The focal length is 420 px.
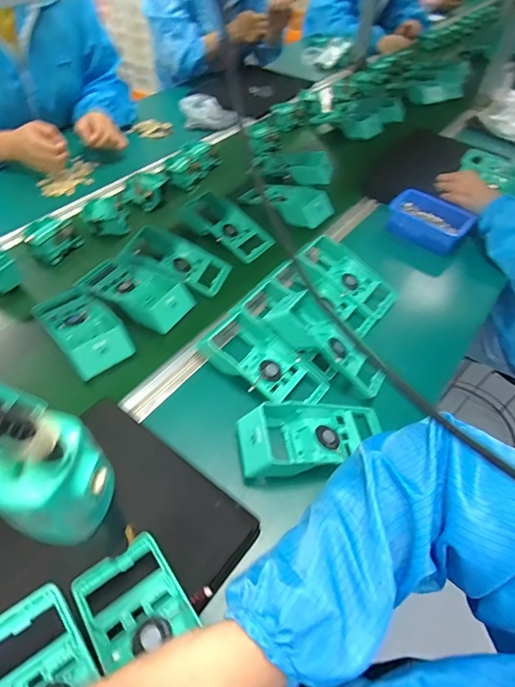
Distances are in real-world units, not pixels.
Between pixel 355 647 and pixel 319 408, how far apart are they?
1.003ft

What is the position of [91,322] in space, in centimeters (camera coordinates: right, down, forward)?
(-24.9, -3.2, 63.0)

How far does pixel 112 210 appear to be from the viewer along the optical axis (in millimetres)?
784

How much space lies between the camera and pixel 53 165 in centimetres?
87.6

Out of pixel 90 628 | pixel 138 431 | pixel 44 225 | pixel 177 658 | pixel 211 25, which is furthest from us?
pixel 211 25

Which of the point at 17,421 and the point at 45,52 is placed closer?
the point at 17,421

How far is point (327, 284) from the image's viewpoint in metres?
0.702

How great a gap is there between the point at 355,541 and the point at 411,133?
3.508ft

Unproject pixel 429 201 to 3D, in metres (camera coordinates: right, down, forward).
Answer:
(0.350, -0.289, 0.867)

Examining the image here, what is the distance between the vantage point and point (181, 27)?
1.227 meters

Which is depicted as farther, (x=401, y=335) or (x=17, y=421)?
(x=401, y=335)

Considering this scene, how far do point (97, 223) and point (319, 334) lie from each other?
0.463 m

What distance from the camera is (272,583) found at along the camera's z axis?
0.951 feet

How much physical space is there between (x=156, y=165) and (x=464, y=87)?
3.392ft

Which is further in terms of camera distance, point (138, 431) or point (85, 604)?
point (138, 431)

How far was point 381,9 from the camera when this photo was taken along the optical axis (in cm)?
167.8

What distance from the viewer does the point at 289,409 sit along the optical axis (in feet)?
1.803

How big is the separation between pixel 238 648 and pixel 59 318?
1.743 ft

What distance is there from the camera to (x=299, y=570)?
0.290 m

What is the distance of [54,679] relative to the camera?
12.57 inches

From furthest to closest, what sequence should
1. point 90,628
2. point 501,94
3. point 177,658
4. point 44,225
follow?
point 501,94 > point 44,225 > point 90,628 > point 177,658

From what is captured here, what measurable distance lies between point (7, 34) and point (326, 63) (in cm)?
100.0

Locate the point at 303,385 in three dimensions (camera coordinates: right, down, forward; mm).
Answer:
(64, 58, 591)
